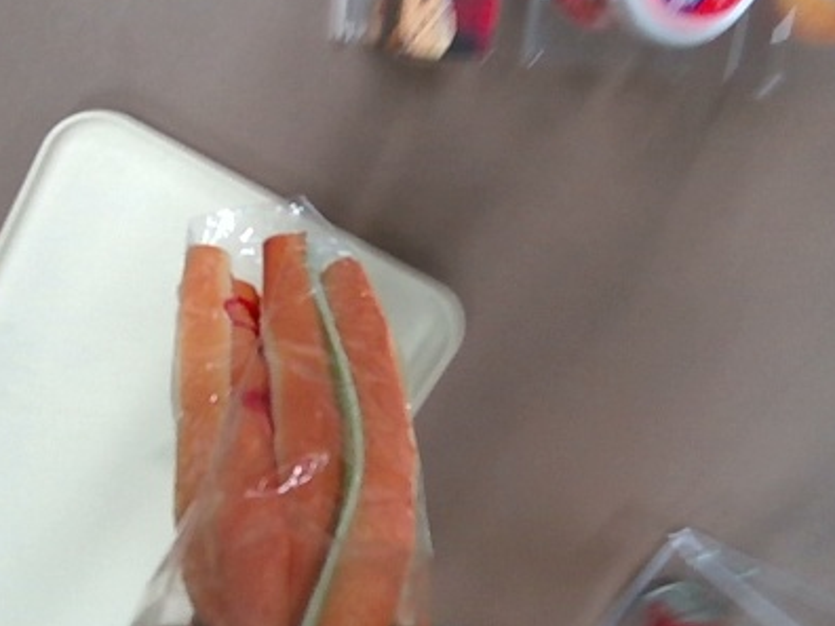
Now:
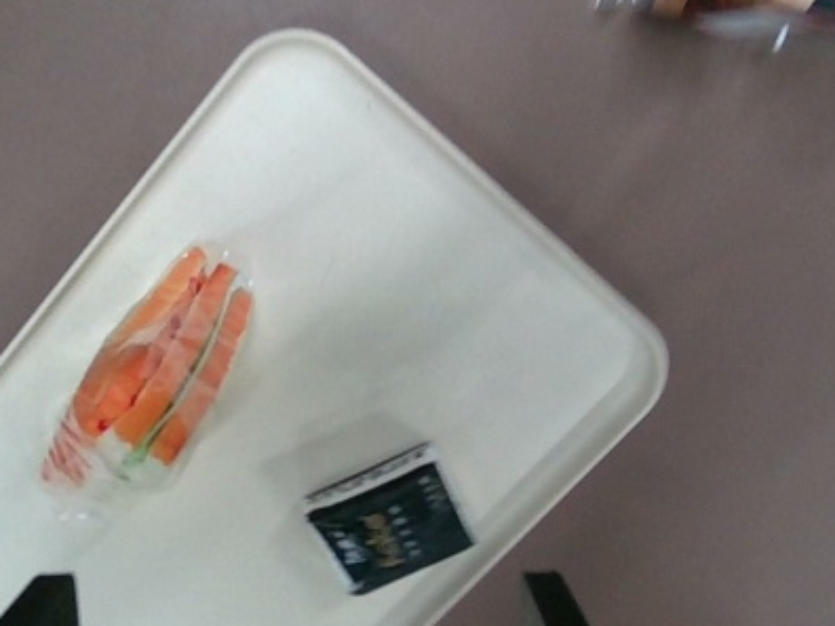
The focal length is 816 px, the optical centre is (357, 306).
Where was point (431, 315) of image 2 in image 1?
hidden
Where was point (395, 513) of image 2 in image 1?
hidden
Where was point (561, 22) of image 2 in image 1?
[306, 56]
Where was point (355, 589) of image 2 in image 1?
hidden
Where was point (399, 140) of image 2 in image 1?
[195, 178]
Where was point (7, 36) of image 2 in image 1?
out of view
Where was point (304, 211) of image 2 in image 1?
[133, 250]
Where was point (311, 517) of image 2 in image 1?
hidden
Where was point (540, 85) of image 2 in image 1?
[301, 110]
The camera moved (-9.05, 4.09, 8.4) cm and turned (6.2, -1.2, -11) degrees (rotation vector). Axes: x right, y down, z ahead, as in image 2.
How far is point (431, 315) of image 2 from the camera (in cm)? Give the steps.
In image 1: hidden, so can't triangulate
Depth ≈ 40.7 cm
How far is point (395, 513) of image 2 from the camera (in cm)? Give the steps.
In image 1: hidden, so can't triangulate
Depth ≈ 40.4 cm
